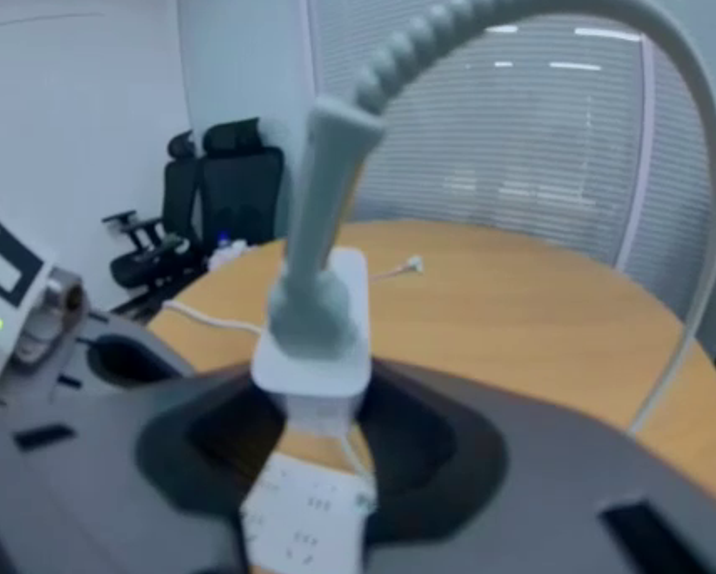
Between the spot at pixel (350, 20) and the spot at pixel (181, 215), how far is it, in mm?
1327
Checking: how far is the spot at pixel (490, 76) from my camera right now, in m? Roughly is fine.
0.51
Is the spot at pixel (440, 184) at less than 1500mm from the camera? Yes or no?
yes
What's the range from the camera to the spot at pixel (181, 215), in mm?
1220
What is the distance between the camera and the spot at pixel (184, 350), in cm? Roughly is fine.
32
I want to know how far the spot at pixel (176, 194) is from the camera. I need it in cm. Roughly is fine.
122
